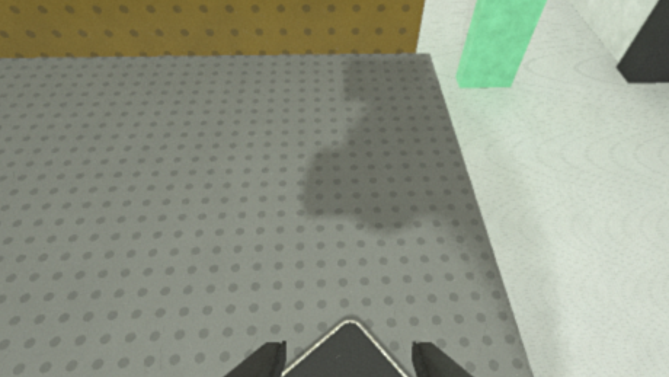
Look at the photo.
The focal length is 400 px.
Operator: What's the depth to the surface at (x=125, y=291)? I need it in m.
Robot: 0.309
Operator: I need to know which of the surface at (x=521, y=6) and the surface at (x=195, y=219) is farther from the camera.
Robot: surface at (x=521, y=6)
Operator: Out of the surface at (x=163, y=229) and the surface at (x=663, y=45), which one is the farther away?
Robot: surface at (x=663, y=45)
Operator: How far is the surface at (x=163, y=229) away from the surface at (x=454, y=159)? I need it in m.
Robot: 0.272
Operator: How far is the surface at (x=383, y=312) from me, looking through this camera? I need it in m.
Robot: 0.297
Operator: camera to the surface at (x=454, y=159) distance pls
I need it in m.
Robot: 0.391
